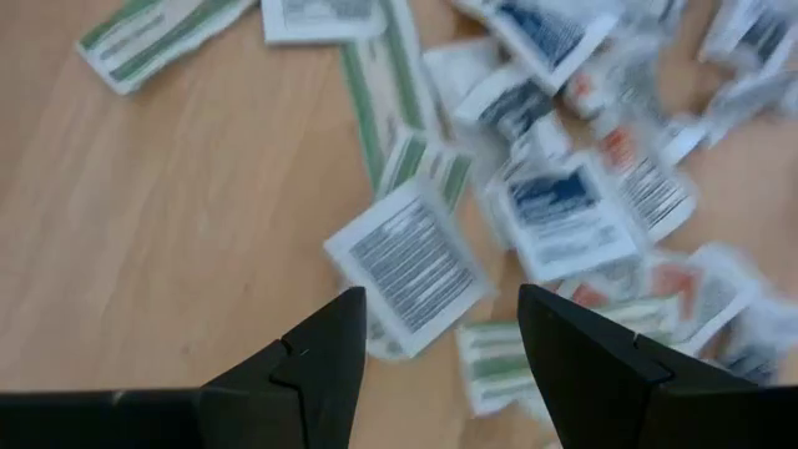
From the end effector fingertips to the small packet located at column 752, row 35 it is 20.5 centimeters.
The separation between the fingertips and the white printed packet located at column 301, row 20 measures 12.6 centimeters.
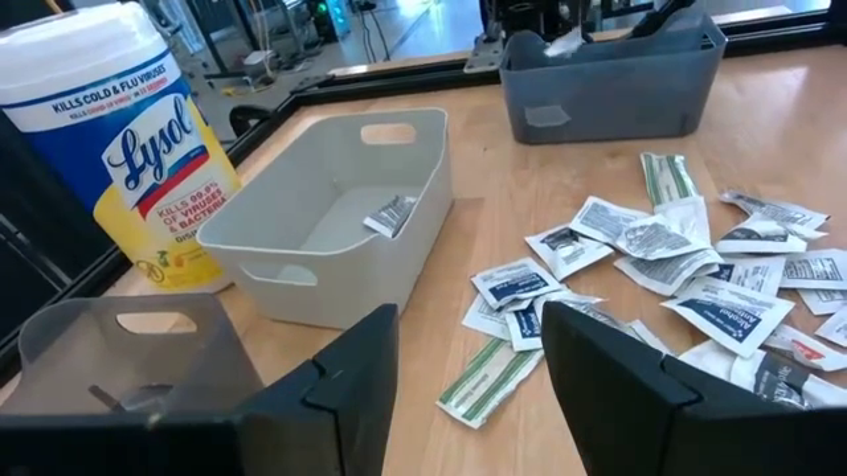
From the end effector fingertips to the small packet located at column 815, row 269 it is 26.4 centimeters.
The separation between the fingertips and the white printed packet located at column 565, row 250 measures 22.0 centimeters.
